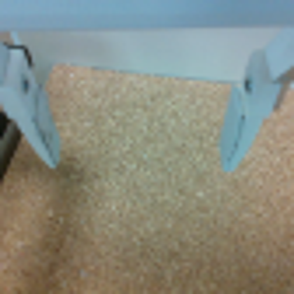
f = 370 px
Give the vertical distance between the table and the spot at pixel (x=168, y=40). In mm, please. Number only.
43
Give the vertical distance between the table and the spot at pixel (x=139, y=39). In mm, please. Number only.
42
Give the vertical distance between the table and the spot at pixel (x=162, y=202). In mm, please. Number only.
0
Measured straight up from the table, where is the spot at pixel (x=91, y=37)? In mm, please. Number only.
42
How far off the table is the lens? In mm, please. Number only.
323
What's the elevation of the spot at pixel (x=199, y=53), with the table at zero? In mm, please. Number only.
28
